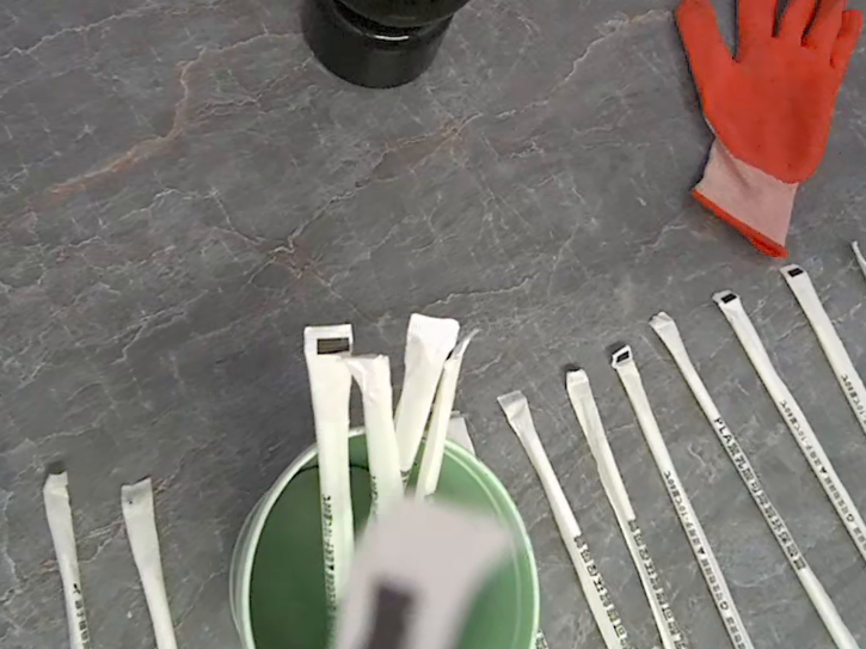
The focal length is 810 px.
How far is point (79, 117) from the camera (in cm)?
46.5
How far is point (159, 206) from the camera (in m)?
0.459
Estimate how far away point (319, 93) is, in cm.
50.0
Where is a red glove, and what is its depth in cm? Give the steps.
Pixel: (765, 98)
Endpoints: (691, 75), (830, 117)
Span in pixels = sqrt((830 - 691)^2 + (117 - 75)^2) = 145 px
Actual span ≈ 10.2 cm
Distance = focal length * actual span / span in pixels = 810 * 10.2 / 145 = 57.0 cm
